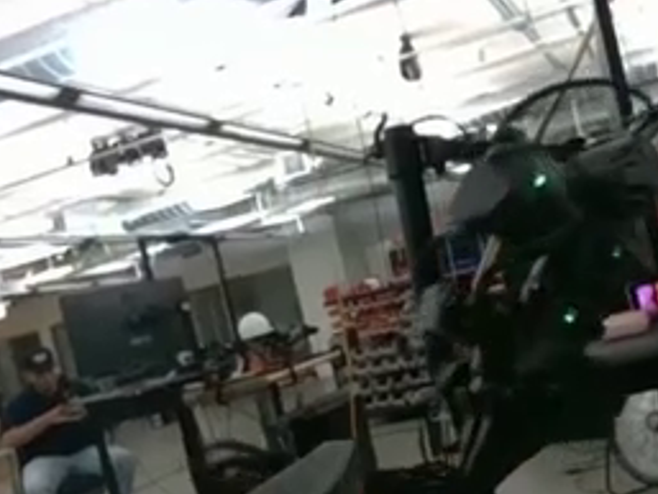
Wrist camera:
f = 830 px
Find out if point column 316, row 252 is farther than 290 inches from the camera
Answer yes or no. No.
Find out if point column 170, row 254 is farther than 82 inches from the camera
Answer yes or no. Yes.
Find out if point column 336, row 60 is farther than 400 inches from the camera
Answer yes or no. No.
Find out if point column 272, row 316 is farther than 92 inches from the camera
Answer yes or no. Yes.
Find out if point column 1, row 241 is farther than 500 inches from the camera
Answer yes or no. No.
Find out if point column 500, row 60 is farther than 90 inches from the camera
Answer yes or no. Yes.
